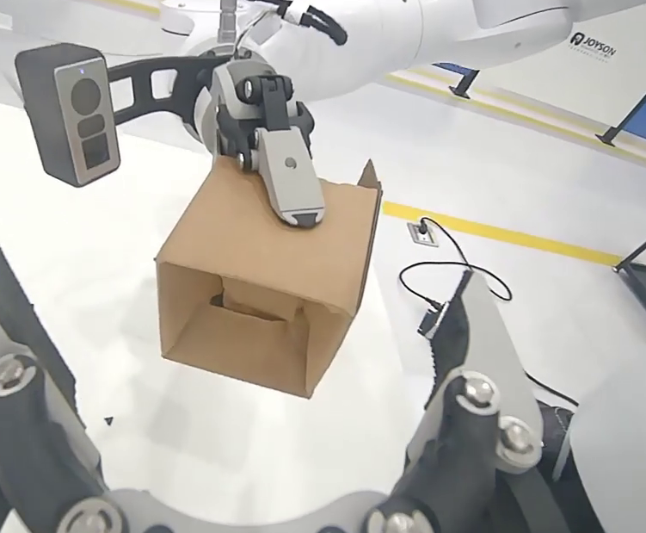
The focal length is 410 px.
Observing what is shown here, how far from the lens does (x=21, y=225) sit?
402 mm

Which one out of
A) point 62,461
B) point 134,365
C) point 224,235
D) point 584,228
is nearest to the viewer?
point 62,461

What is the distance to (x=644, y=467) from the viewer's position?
397 mm

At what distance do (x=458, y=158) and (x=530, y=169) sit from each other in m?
0.524

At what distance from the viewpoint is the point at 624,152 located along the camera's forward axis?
348.0cm

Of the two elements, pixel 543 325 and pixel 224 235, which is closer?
pixel 224 235

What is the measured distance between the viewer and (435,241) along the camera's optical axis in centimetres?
180.5

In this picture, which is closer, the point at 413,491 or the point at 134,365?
the point at 413,491

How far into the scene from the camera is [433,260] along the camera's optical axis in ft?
5.623

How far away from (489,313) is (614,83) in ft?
13.255

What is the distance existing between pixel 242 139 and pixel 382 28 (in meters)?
0.207

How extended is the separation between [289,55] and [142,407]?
313 mm

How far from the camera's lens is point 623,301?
6.610 feet

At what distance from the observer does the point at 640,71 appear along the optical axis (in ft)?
10.535

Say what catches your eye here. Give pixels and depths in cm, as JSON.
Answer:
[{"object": "brown cardboard carton", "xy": [242, 216], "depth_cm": 17.5}]

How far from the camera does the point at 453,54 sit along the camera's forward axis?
15.06 inches

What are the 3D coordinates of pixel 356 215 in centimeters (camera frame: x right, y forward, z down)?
(1.5, 18.8, -2.3)

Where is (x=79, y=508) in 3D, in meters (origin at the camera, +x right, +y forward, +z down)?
(-0.036, 0.057, 0.037)
